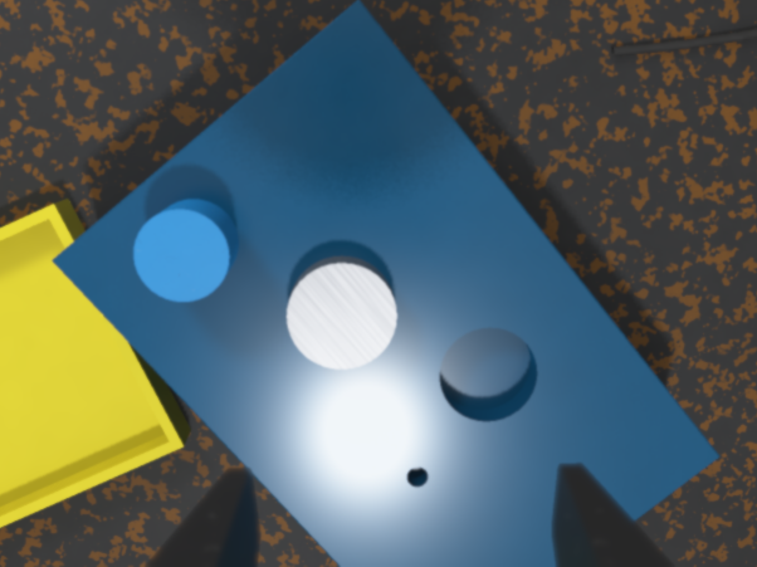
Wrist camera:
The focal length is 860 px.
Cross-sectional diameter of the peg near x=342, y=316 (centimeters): 3 cm
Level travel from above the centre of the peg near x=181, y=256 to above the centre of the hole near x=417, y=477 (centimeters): 10 cm
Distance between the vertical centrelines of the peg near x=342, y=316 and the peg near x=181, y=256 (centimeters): 5 cm
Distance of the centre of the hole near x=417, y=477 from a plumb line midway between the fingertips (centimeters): 6 cm
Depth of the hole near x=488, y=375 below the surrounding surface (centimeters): 1 cm
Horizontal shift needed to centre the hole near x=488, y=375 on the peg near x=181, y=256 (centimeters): 10 cm
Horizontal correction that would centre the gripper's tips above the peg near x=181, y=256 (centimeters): 5 cm
